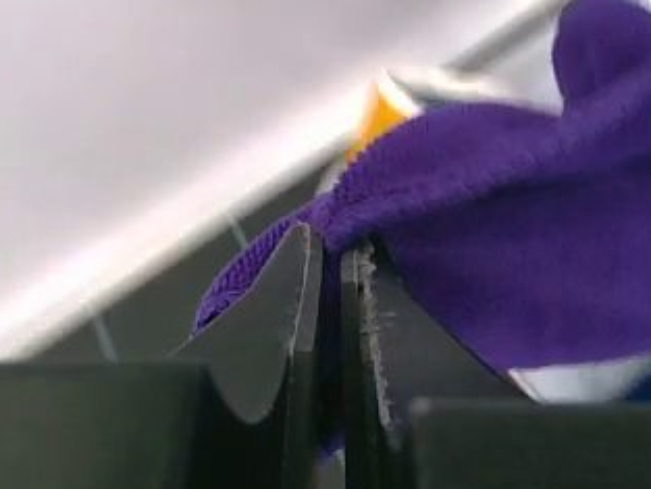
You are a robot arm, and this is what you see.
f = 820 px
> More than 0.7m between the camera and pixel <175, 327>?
No.
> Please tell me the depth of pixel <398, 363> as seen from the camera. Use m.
0.085
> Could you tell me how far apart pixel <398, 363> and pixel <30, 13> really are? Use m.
0.264
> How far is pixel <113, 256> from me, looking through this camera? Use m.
0.493
